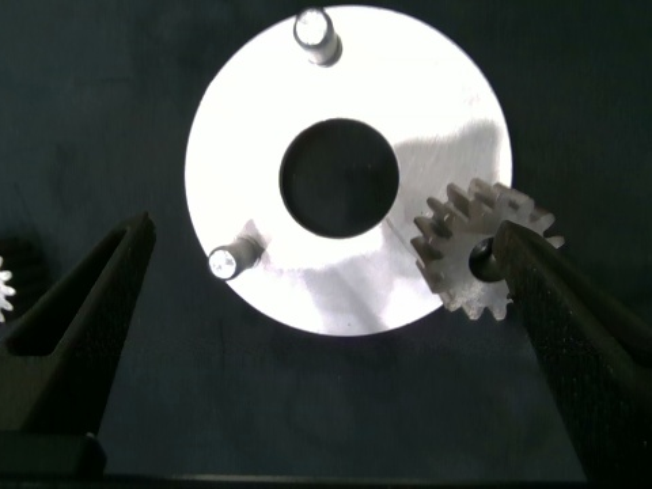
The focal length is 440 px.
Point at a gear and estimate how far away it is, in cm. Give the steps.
Pixel: (455, 243)
Edge pixels: (443, 300), (503, 184)
Span in the image = sqrt((503 - 443)^2 + (300 - 184)^2) = 131 px
Physical span ≈ 4.1 cm
Distance = focal length * physical span / span in the image = 440 * 4.1 / 131 = 13.8 cm
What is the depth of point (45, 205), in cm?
22.0
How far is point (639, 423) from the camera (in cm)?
6.9
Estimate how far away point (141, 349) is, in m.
0.222
